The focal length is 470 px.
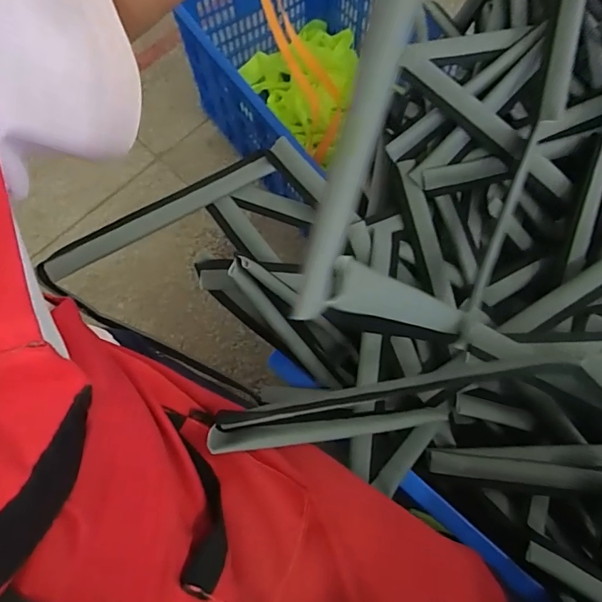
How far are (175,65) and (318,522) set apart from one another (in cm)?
122.4

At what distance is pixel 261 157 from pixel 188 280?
54.5cm

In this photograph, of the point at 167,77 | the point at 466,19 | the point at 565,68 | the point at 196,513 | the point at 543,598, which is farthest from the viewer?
the point at 167,77

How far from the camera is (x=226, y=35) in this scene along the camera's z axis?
1.120 meters

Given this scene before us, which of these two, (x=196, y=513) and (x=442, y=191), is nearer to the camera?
(x=196, y=513)

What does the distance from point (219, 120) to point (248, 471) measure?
3.241ft

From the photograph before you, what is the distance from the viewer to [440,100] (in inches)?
21.77

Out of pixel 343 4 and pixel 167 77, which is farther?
pixel 167 77

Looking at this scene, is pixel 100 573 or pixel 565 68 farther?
pixel 565 68

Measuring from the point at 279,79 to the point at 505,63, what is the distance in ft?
2.399

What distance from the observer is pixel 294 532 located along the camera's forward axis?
1.159 ft

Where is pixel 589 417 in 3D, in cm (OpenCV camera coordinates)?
(31.2, 12.6, 50.8)

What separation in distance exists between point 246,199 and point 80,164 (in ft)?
2.519

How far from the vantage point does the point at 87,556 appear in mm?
237

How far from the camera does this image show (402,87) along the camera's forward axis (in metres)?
0.559

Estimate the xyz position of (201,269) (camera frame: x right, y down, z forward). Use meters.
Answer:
(-0.103, -0.032, 0.483)

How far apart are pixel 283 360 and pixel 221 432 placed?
208 mm

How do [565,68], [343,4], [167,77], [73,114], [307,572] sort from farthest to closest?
1. [167,77]
2. [343,4]
3. [565,68]
4. [307,572]
5. [73,114]

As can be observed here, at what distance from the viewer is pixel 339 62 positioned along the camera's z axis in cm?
108.7

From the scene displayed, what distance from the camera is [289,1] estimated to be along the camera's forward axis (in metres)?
1.155

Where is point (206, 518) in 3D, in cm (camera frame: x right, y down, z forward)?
(-6.4, 14.8, 31.6)

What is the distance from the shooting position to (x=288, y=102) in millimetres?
1108

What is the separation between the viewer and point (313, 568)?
1.153ft
